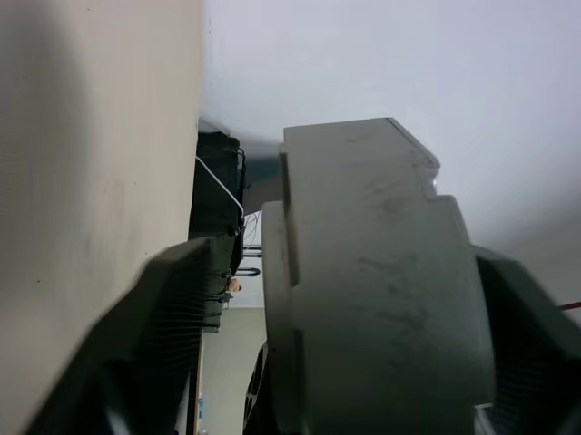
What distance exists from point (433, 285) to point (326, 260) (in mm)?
20

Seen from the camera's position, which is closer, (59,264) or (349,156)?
(349,156)

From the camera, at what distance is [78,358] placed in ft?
0.21

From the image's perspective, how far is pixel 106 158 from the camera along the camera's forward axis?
7.05 inches

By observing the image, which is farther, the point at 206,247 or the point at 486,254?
the point at 206,247

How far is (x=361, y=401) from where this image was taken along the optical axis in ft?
0.20

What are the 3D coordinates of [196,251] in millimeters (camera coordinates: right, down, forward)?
(-25, 7, 93)

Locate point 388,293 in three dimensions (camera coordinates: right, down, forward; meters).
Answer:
(0.017, 0.012, 0.065)

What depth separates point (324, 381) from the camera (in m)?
0.06

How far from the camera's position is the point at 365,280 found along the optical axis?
6.6 centimetres

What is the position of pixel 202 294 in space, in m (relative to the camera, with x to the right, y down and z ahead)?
(-0.023, 0.018, 0.093)

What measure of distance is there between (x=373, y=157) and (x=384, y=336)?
0.04 metres

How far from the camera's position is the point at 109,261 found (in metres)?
0.19

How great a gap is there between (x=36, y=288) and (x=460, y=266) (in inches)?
5.15

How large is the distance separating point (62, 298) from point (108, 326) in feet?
0.31

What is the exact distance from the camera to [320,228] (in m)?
0.07

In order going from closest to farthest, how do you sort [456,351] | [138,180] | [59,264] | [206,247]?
1. [456,351]
2. [206,247]
3. [59,264]
4. [138,180]

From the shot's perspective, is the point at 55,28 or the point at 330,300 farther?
the point at 55,28

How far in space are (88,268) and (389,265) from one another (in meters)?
0.15

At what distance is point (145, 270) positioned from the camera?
7.9 centimetres

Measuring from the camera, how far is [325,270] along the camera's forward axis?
0.219 ft

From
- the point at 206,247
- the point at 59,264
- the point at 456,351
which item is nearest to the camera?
the point at 456,351

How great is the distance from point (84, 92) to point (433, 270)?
0.15 metres
